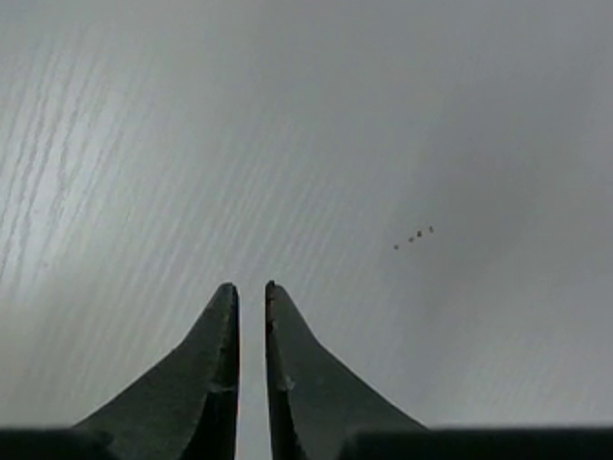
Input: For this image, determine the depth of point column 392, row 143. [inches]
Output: 9.0 inches
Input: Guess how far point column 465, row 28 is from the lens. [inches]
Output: 8.7 inches
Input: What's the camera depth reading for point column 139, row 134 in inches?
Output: 9.1 inches
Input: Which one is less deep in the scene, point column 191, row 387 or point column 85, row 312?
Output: point column 191, row 387
